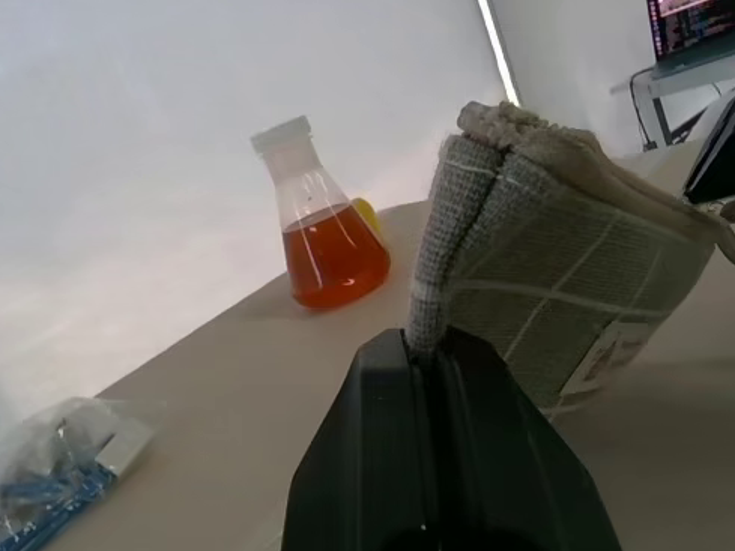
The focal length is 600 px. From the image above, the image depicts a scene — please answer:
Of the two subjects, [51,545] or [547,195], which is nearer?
[547,195]

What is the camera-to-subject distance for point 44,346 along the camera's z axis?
2.200 ft

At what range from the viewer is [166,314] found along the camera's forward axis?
0.772 m

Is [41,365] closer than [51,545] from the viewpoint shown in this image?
No

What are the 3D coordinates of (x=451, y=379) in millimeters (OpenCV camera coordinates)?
(11, 13, 74)

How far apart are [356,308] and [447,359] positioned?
43.6cm

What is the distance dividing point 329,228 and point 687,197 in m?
0.373

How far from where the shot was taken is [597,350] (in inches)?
6.00

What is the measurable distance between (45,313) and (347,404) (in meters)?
0.709

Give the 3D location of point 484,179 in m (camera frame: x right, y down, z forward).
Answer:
(0.015, -0.012, 0.078)

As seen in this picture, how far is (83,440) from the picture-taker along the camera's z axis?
0.397 metres

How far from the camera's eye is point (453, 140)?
0.079 metres

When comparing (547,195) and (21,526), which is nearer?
(547,195)

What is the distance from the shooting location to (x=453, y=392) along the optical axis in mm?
72

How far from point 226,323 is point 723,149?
1.737ft

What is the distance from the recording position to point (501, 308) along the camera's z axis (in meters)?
0.116

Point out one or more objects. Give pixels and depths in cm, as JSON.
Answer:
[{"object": "grey plaid pouch", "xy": [562, 298], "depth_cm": 12.8}]

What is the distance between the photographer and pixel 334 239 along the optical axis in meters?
0.528
